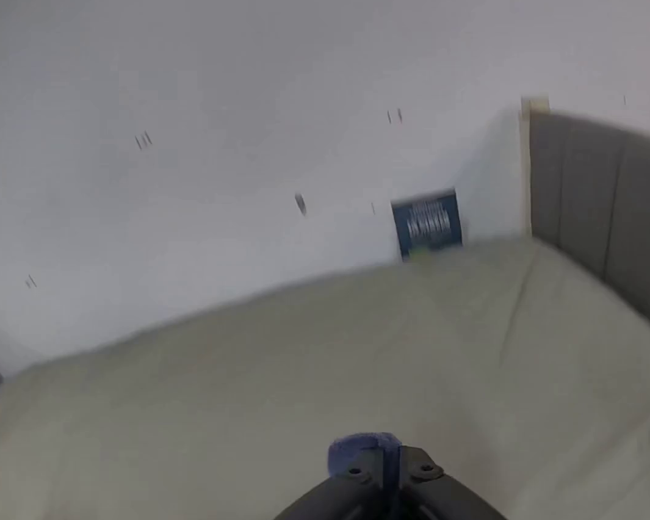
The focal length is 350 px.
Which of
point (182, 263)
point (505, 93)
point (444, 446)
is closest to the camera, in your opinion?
point (444, 446)

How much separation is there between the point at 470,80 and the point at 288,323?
2.378 feet

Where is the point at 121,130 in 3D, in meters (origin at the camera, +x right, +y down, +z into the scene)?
(-0.529, -0.338, 0.774)

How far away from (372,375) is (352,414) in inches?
3.07

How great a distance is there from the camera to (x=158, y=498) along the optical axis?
0.416 metres

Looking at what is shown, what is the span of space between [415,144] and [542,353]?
1.923 ft

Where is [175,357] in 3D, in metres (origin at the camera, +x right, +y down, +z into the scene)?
(-0.354, 0.213, 0.746)

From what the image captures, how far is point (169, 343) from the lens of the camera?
81.0 centimetres

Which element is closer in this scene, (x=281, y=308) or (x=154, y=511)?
(x=154, y=511)

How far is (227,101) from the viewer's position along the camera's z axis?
2.513 ft

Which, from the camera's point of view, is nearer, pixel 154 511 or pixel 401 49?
pixel 154 511

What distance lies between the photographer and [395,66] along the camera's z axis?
738 mm

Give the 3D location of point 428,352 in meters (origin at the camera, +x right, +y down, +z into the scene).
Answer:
(0.167, 0.150, 0.532)

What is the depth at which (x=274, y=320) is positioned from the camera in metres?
0.762

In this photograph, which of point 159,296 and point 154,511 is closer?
point 154,511

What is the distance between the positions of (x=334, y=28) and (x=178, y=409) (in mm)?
861

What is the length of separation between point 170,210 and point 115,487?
0.654 meters

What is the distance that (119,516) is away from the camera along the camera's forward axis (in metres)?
0.397

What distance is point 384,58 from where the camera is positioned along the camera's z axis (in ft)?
2.393

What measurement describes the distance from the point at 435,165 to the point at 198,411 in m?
0.774

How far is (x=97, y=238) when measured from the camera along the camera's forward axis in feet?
2.905

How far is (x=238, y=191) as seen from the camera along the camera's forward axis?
85.9cm

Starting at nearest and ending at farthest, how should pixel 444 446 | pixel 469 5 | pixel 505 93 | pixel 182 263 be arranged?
pixel 444 446 → pixel 469 5 → pixel 505 93 → pixel 182 263
